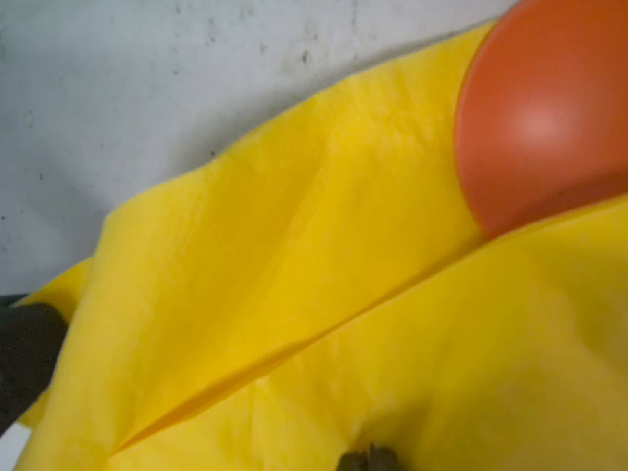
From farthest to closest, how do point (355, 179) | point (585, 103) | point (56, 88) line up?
point (56, 88), point (355, 179), point (585, 103)

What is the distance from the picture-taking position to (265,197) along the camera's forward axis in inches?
3.61

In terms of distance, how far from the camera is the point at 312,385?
9.4cm

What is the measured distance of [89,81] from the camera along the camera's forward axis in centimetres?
12.6

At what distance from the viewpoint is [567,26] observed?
5.9cm

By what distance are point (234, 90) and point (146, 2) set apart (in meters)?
0.035

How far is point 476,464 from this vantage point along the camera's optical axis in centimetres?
7.5

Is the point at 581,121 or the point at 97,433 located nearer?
the point at 581,121

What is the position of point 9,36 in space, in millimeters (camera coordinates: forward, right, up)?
(138, -88, 55)

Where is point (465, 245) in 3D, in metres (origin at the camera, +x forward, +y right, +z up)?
(0.081, 0.029, -0.002)

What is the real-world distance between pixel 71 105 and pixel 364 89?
88 millimetres

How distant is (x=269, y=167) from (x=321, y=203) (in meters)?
0.012

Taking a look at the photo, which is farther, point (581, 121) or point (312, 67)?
point (312, 67)

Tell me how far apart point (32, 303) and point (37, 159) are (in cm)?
4.9

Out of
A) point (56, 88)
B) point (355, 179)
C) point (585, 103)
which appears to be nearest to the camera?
point (585, 103)

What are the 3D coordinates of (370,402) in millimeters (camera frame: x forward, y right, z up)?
(90, 12, -32)

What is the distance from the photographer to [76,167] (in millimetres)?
130

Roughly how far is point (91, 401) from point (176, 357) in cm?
1.9

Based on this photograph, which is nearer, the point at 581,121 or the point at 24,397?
the point at 581,121

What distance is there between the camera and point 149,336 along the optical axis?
0.313 feet

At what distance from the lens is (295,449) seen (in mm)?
98

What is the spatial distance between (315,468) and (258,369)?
0.077 feet

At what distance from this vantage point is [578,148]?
0.202ft
